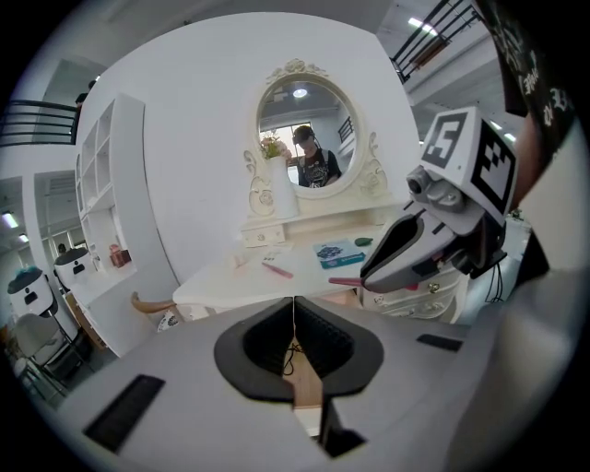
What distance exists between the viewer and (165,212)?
671 mm

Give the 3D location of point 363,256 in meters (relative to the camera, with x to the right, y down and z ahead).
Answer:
(0.174, 0.059, 0.323)

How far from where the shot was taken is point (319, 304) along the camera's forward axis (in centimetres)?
8.8

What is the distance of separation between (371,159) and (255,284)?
69.3 centimetres

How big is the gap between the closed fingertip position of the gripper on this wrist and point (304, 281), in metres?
0.184

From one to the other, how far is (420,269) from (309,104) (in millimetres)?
769

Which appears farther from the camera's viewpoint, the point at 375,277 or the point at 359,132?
the point at 359,132

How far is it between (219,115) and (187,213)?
1.773 feet

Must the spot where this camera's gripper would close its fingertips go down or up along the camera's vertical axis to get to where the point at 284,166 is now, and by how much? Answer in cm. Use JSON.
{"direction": "up", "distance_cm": 31.1}

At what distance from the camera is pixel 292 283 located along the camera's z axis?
286 mm

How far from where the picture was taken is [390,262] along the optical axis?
120 millimetres

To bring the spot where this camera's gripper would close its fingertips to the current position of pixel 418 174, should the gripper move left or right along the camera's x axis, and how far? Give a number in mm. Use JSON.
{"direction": "right", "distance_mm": 115}

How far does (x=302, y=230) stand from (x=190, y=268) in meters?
0.763

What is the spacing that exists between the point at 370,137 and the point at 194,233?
103.2cm

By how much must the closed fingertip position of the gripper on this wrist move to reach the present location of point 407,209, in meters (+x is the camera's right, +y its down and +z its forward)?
(0.128, -0.082, 0.030)

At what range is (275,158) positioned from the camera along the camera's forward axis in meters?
0.476

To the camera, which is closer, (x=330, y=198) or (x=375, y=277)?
(x=375, y=277)

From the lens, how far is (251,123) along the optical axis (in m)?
0.512

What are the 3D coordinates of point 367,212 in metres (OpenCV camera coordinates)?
(0.326, -0.092, 0.571)

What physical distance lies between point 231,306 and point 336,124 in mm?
800

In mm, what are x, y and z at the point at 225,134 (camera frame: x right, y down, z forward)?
(-323, -470, 537)

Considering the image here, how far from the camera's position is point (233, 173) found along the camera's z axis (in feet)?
1.939

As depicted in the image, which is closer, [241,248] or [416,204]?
[416,204]

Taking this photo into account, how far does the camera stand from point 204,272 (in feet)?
1.305

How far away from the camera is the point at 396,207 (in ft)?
1.628
